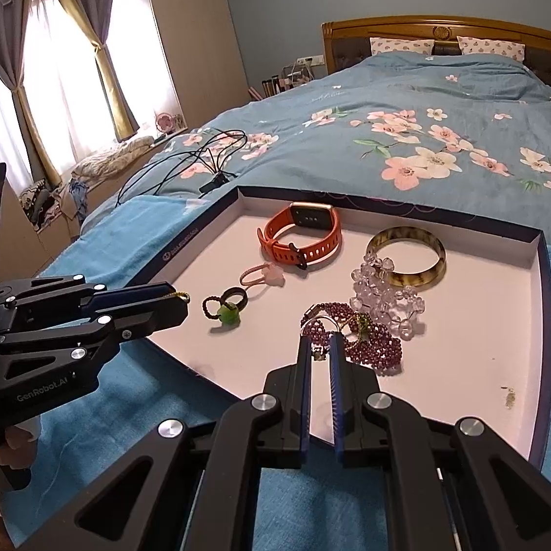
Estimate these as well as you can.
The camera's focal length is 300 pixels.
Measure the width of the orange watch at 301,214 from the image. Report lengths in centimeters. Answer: 6.8 cm
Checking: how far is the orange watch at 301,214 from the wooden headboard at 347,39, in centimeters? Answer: 218.6 cm
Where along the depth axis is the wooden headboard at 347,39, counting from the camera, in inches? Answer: 66.9 in
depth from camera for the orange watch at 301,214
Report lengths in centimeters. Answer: 26.5 cm
